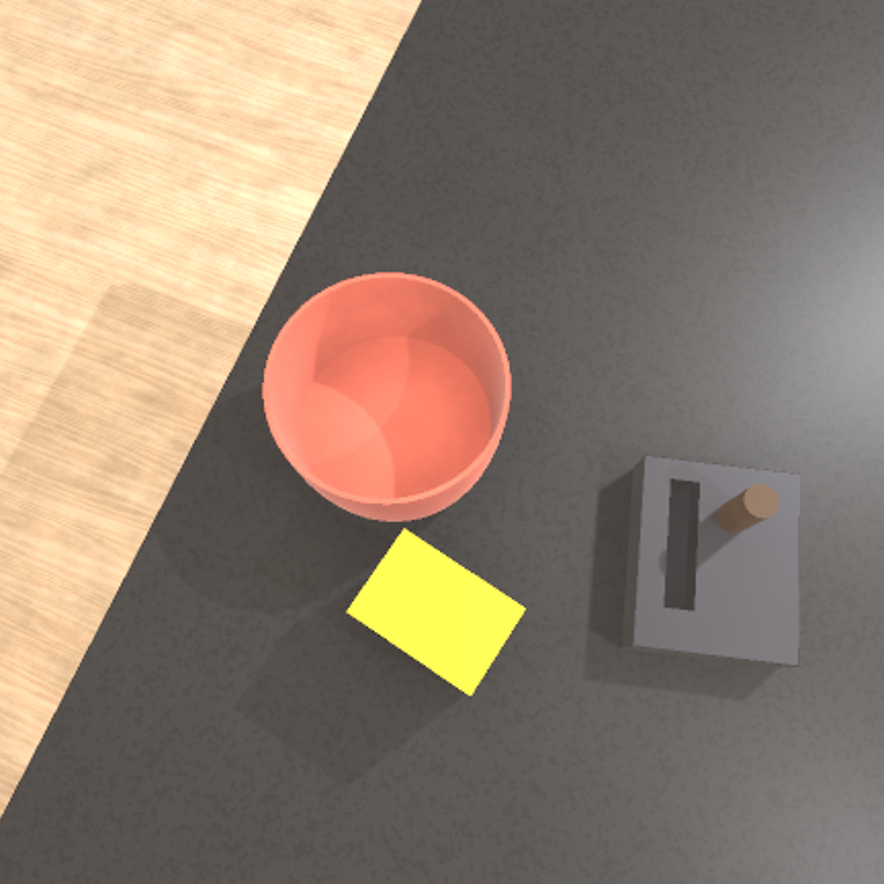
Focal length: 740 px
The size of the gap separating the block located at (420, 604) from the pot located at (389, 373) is 10 millimeters.
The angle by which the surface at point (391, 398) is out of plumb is 90 deg.
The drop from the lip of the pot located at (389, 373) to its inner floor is 55 millimeters.
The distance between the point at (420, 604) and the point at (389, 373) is 139 millimeters.
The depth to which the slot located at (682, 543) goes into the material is 16 millimeters.
